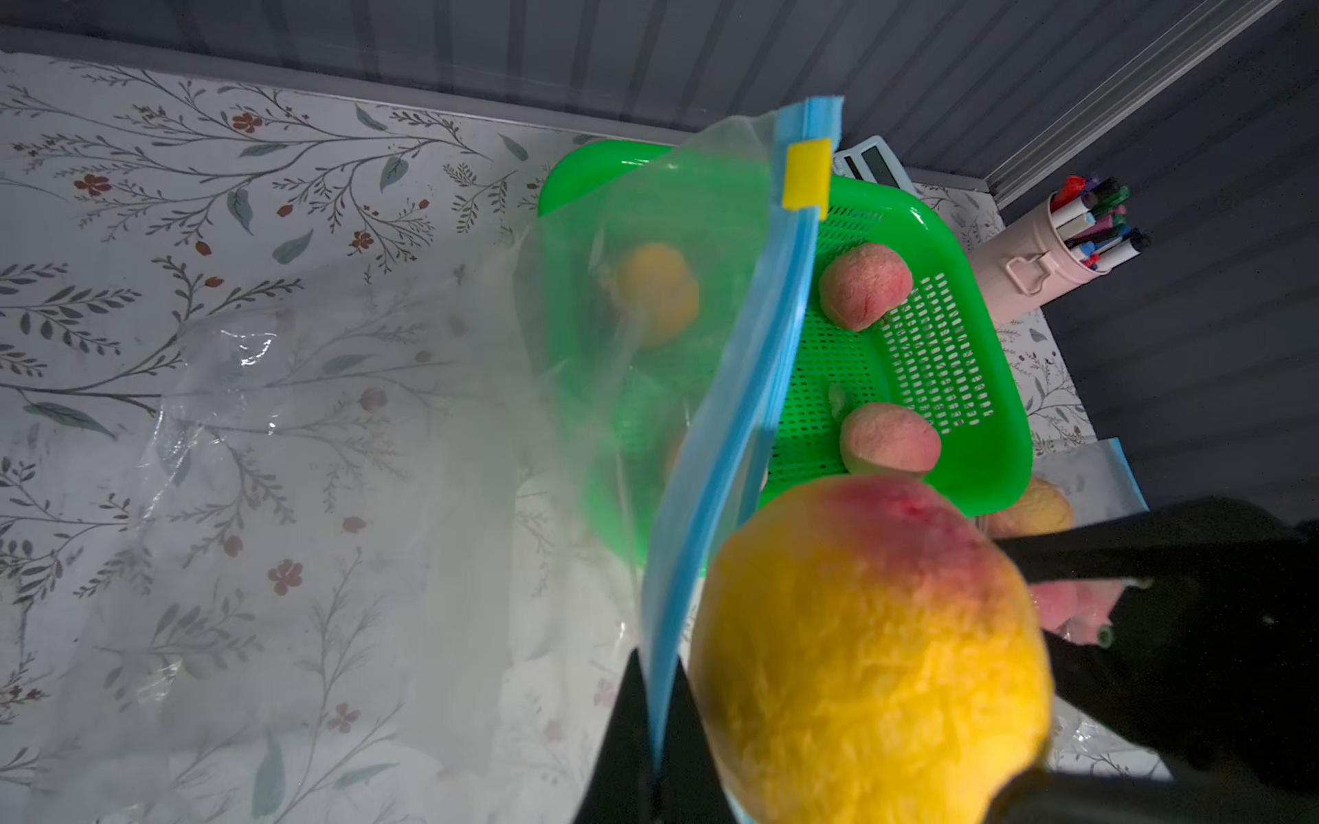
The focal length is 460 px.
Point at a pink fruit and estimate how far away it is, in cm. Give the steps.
Pixel: (867, 276)
Endpoints: (841, 255), (883, 314)
Size in the image = √((883 - 841)² + (314 - 255)²) = 72 px
Actual size ≈ 6.1 cm
Distance from the camera = focal length · actual size / size in the image = 460 · 6.1 / 72 = 39.0 cm
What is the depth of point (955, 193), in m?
0.62
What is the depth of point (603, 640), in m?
0.30
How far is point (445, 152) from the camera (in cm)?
37.2
